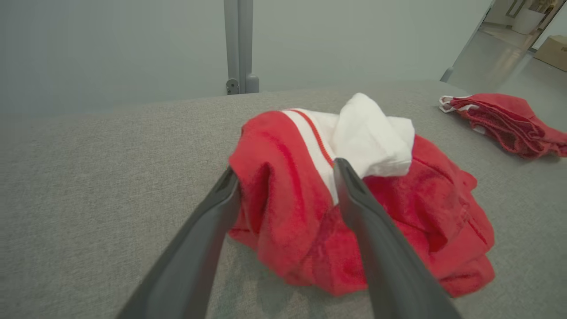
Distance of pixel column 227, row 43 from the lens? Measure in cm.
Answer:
About 51.4 centimeters.
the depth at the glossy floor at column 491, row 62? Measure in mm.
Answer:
Depth: 1987 millimeters.
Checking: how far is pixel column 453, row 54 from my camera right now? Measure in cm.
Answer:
It's roughly 92.5 centimeters from the lens.
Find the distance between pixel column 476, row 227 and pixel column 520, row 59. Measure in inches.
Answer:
I get 132.4 inches.
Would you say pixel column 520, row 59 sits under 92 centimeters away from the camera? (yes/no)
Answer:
no
